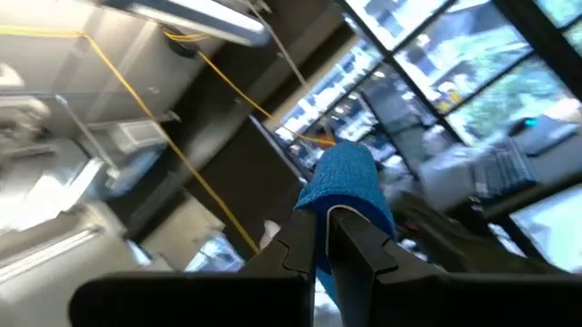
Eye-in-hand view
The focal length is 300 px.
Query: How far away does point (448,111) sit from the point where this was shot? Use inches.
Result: About 118.3 in.
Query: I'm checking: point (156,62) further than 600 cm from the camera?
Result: No
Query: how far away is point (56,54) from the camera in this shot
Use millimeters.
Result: Maybe 2187 mm.
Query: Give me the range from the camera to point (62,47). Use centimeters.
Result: About 217.2 cm.
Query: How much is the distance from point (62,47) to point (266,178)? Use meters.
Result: 2.297 m
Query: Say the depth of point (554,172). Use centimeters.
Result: It's about 84.8 cm away.
